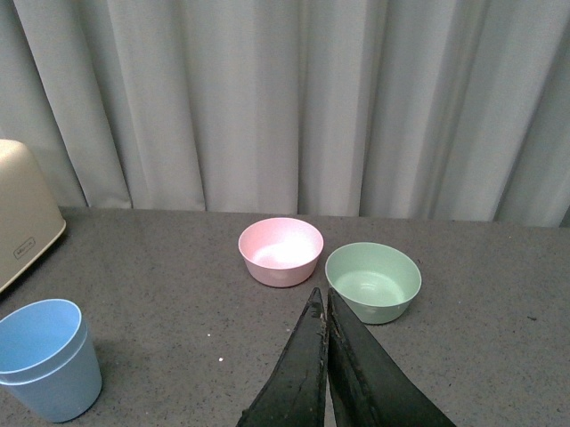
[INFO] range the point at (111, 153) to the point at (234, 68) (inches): 10.6
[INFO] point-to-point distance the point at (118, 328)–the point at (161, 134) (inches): 11.9
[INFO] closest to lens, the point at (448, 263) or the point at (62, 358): point at (62, 358)
